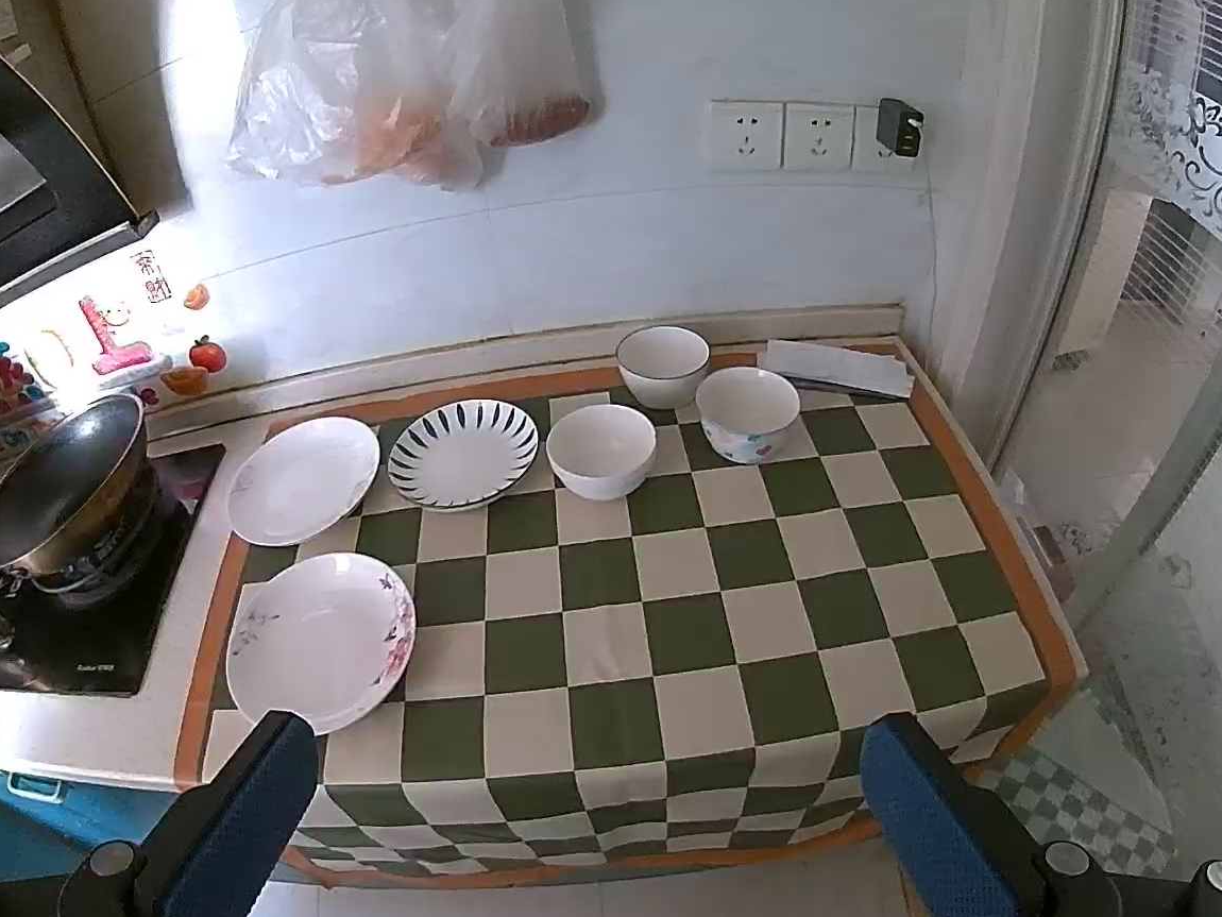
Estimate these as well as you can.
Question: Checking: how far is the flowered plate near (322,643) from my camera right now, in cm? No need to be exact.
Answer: About 61 cm.

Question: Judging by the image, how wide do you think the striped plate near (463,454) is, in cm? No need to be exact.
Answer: Roughly 18 cm.

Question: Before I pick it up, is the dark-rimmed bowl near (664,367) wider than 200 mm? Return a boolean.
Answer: false

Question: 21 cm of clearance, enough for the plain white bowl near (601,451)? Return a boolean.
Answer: true

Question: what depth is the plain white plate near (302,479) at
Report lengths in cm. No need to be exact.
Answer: 78 cm or so.

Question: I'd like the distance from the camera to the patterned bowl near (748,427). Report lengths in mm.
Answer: It's 726 mm away.

